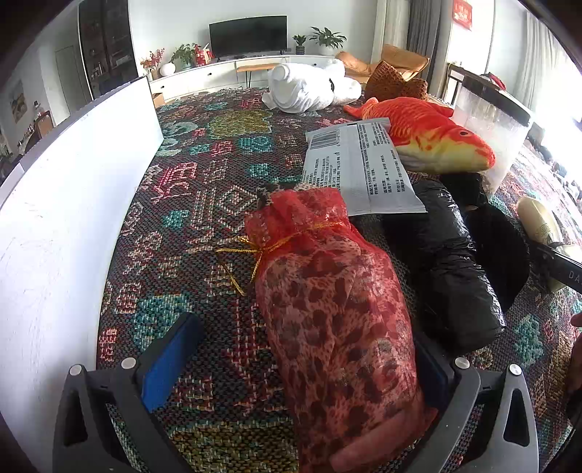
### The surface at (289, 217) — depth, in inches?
3.8in

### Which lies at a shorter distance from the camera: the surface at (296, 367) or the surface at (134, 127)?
the surface at (296, 367)

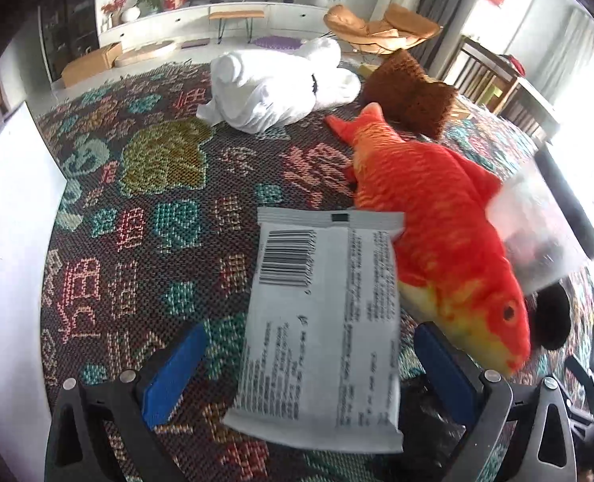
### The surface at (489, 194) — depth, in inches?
5.1in

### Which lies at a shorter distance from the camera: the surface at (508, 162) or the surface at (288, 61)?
the surface at (288, 61)

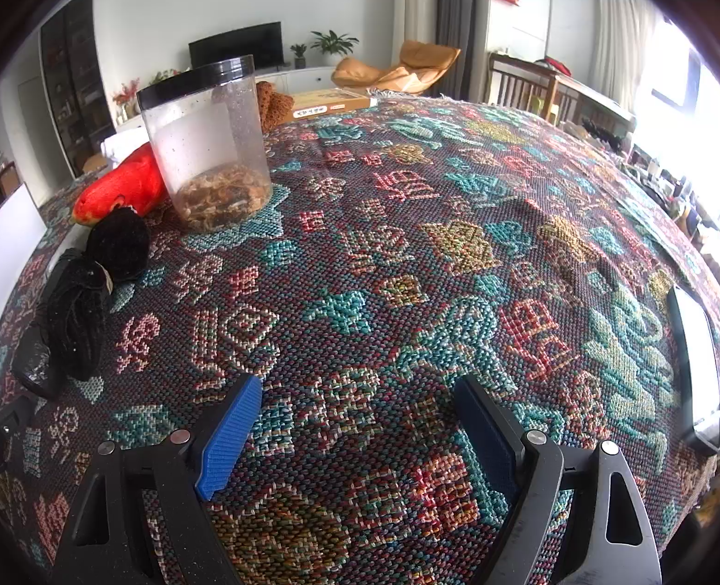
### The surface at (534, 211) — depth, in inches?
7.9in

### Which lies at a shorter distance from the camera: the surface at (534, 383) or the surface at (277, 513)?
the surface at (277, 513)

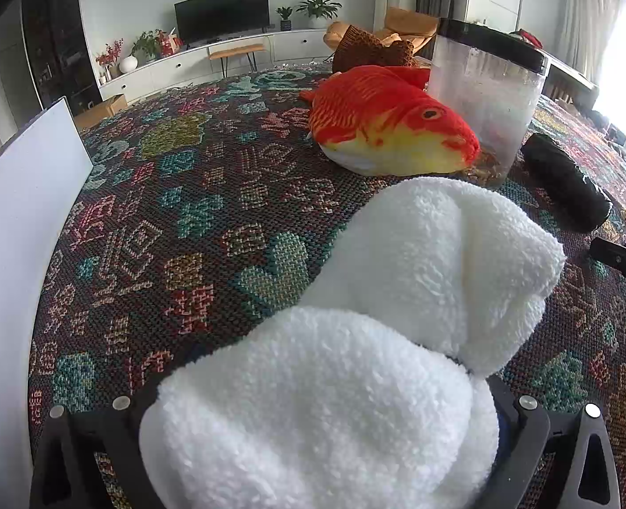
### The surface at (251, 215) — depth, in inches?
6.5in

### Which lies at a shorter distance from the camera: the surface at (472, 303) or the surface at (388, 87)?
the surface at (472, 303)

